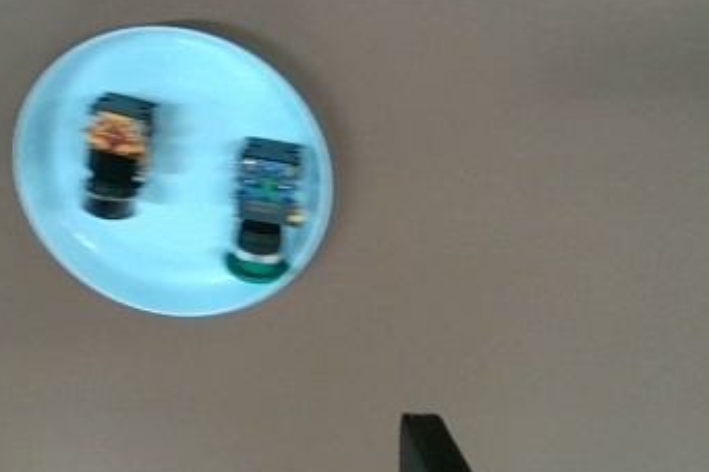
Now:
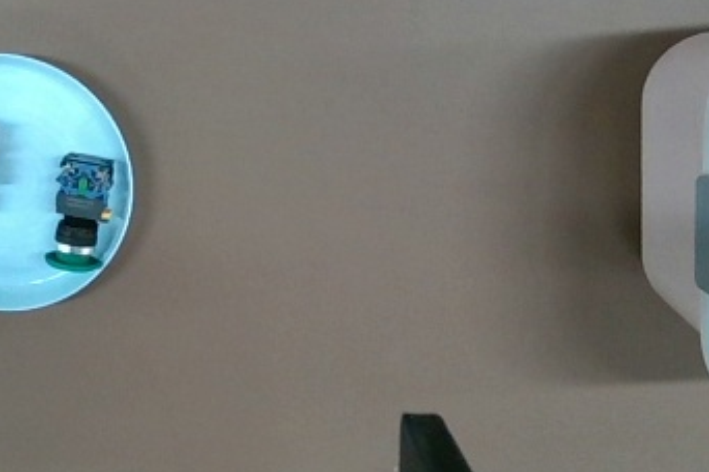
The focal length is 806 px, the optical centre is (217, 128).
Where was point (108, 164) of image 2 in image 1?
[295, 156]
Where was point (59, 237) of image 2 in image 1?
[239, 242]
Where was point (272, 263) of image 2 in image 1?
[501, 265]
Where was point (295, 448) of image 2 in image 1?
[518, 461]
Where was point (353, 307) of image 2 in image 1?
[602, 315]
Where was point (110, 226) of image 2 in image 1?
[299, 226]
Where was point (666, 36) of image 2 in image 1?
out of view
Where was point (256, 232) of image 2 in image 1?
[481, 229]
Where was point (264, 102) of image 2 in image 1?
[500, 72]
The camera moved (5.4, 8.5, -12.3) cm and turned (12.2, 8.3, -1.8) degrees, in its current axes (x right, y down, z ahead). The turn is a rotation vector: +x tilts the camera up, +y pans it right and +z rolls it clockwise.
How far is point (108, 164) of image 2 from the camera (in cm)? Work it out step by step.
Match in image 1: (295, 156)
Lens distortion: small
Corrected for the turn = (295, 156) rotated by (-12.2, -8.3, 1.8) degrees = (174, 332)
Disparity in y = 332 − 164 = 168 px
Pixels from centre = 332 − 128 = 204 px
Depth = (focal length × move down − pixels from centre × move ahead) / disparity = (806 × 8.5 − 204 × (-12.3)) / 168 = (6851 − (-2509.2)) / 168 = 9360.2 / 168 = 55.7 cm
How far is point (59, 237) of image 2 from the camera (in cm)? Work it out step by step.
Match in image 1: (239, 242)
Lens distortion: small
Corrected for the turn = (239, 242) rotated by (-12.2, -8.3, 1.8) degrees = (113, 426)
Disparity in y = 426 − 237 = 189 px
Pixels from centre = 426 − 128 = 298 px
Depth = (focal length × move down − pixels from centre × move ahead) / disparity = (806 × 8.5 − 298 × (-12.3)) / 189 = (6851 − (-3665.4)) / 189 = 10516.4 / 189 = 55.6 cm
